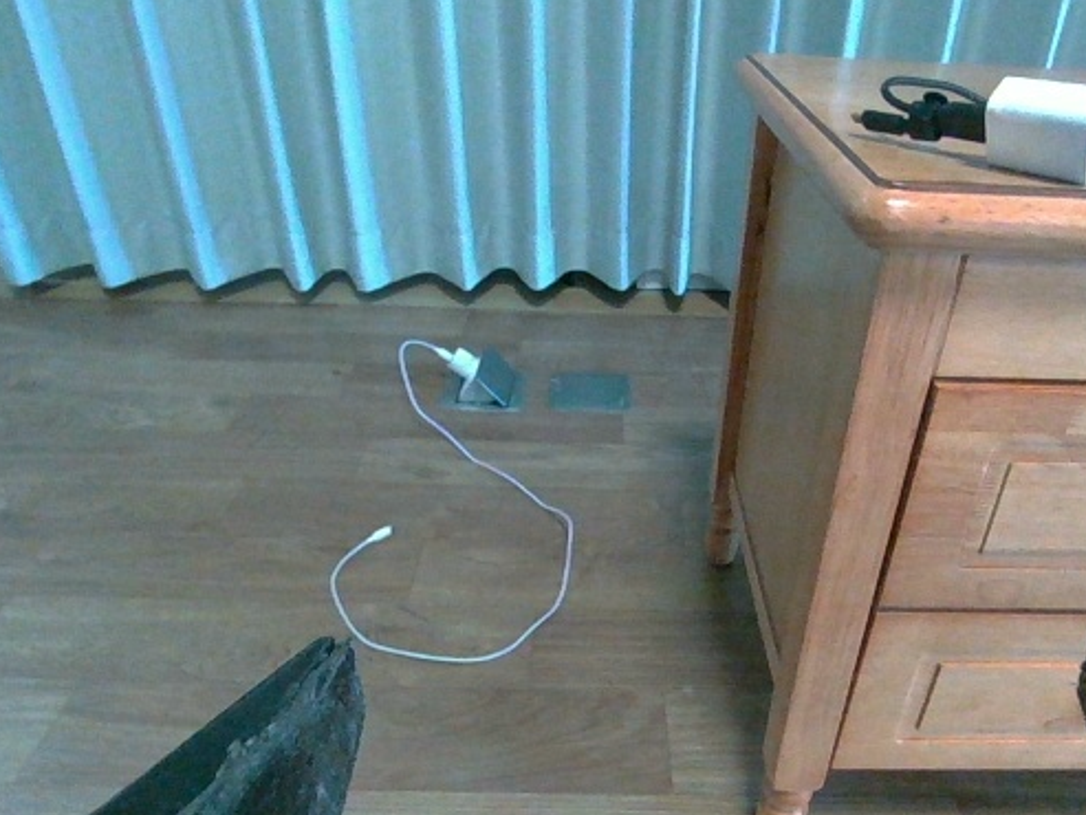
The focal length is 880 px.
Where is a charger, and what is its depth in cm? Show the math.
Pixel: (1054, 131)
Edge pixels: (993, 164), (1004, 77)
Span in the image = sqrt((1004 - 993)^2 + (164 - 77)^2) = 88 px
Actual span ≈ 3.7 cm
Distance from the camera = focal length * actual span / span in the image = 880 * 3.7 / 88 = 37.0 cm
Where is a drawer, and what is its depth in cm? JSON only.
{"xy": [1058, 496], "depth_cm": 47.5}
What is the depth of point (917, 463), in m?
0.461
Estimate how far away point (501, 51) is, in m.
1.380
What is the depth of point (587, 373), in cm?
139.4
